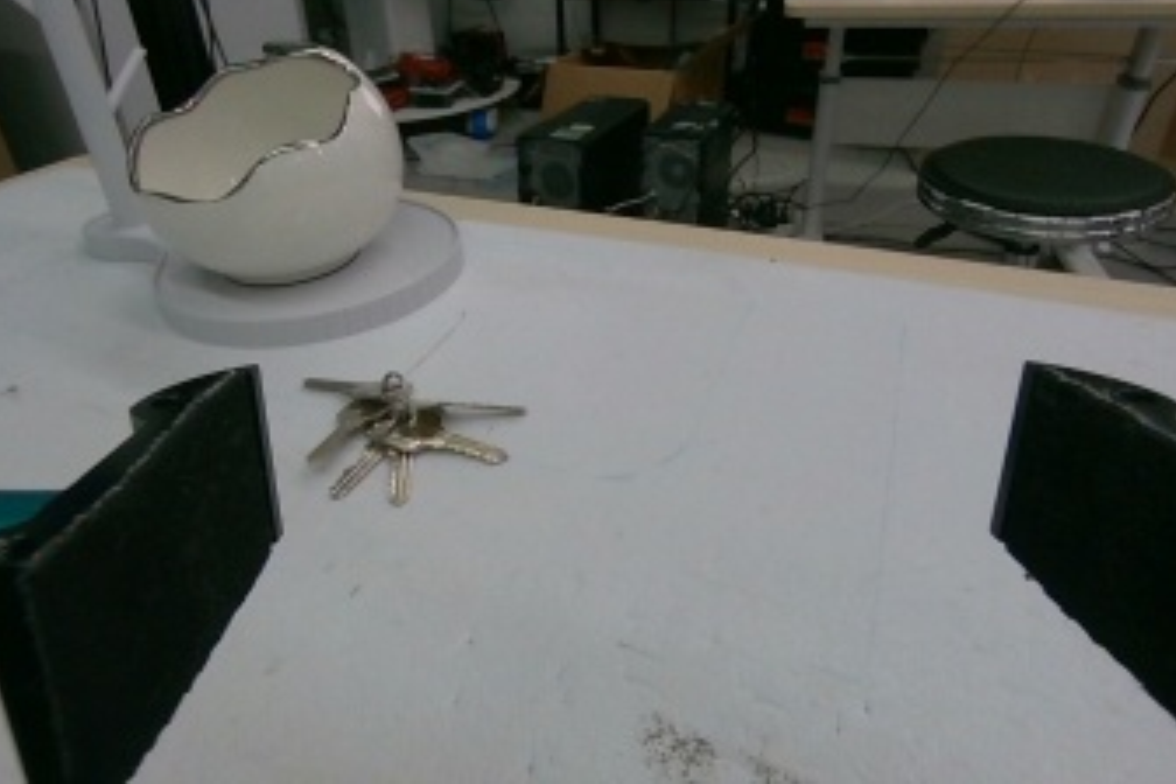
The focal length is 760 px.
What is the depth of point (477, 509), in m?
0.266
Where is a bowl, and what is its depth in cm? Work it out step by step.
Position in the image: (267, 166)
Opposite edges: (161, 244), (383, 104)
Size in the image = √((383 - 161)² + (244 - 104)²) = 262 px
Real size ≈ 12.7 cm
Distance from the camera = focal length · real size / size in the image = 760 · 12.7 / 262 = 36.8 cm
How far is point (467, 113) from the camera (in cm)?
304.0
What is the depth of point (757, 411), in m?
0.307
